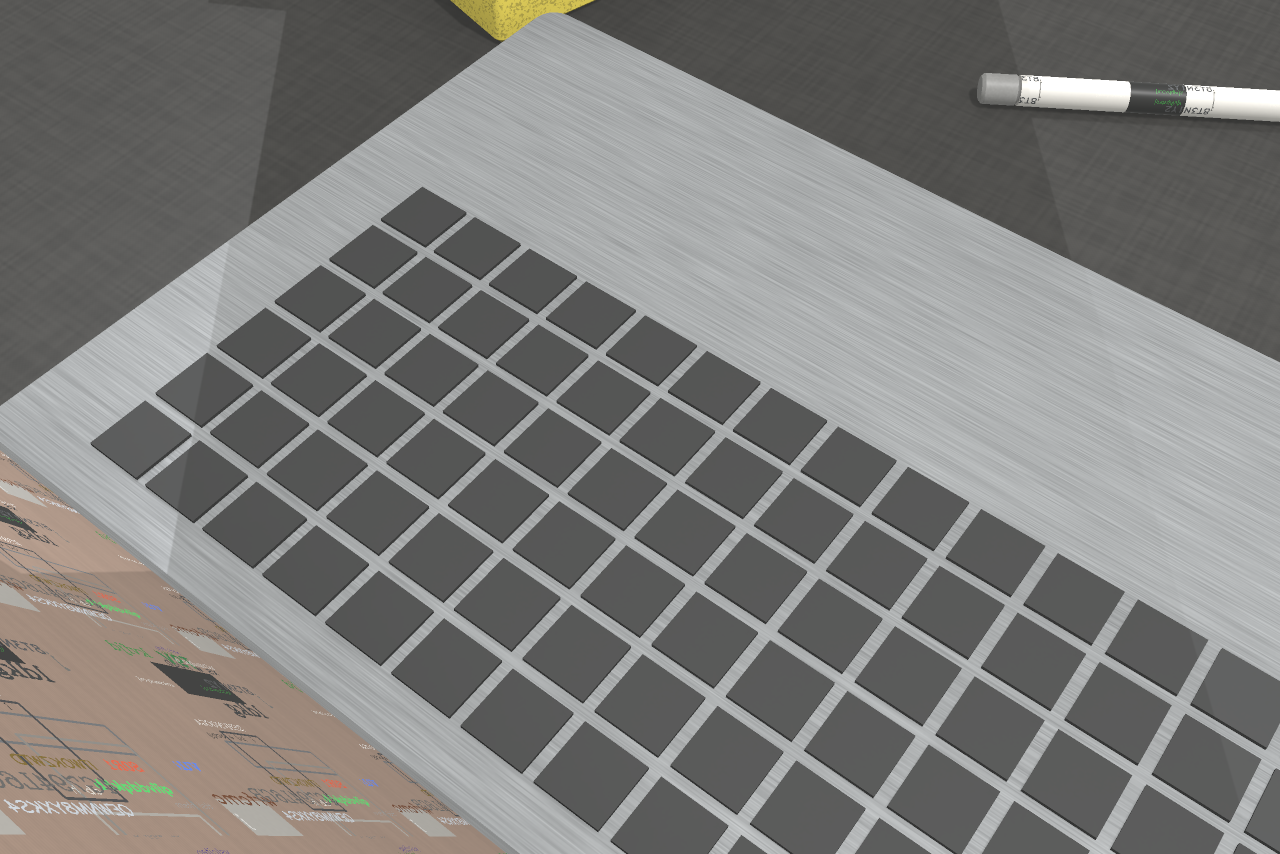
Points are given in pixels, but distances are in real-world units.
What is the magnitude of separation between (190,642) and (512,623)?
0.220 ft

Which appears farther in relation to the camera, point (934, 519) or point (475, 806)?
point (934, 519)

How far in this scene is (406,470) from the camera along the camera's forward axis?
30.3cm

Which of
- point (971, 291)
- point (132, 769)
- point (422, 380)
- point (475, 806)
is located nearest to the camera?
point (132, 769)

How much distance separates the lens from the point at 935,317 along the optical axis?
33.7cm

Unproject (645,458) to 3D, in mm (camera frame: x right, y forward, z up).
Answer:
(1, 308, -7)

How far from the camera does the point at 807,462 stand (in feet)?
1.006

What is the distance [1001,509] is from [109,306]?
0.760 ft

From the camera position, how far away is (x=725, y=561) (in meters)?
0.290

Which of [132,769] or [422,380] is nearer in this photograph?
[132,769]

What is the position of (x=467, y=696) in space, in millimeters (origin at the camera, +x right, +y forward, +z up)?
(-35, 269, -54)

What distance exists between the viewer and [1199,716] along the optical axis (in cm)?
27.1

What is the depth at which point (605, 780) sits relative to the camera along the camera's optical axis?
25.9 centimetres

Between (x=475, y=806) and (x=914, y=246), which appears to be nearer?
(x=475, y=806)

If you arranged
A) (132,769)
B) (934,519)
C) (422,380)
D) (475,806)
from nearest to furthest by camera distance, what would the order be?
(132,769) → (475,806) → (934,519) → (422,380)

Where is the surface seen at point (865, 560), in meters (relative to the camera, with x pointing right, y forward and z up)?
(0.049, 0.291, -0.029)

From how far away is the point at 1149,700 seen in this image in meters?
0.272

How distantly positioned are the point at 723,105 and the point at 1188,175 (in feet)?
0.452

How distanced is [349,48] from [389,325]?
13.2 cm

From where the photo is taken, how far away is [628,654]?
0.277 metres

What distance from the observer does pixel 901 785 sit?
259 millimetres

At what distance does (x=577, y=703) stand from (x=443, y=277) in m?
0.124
